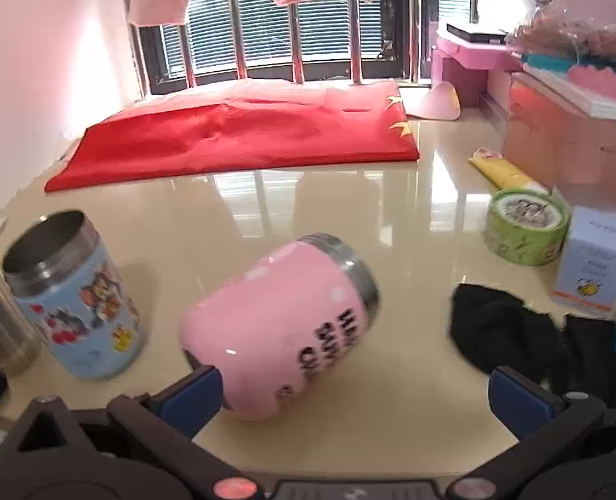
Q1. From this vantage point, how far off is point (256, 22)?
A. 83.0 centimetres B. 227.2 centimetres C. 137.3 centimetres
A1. A.

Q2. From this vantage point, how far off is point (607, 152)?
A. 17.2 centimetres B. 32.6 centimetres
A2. B.

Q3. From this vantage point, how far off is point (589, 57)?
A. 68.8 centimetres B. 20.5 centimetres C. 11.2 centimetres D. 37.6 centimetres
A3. D.

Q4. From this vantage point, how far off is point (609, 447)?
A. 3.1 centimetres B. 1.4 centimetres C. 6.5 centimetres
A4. C.

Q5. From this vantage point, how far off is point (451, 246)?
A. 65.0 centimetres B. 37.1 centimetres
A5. B.

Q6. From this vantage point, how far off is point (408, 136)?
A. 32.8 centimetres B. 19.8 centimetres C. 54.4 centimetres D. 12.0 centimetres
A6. C.

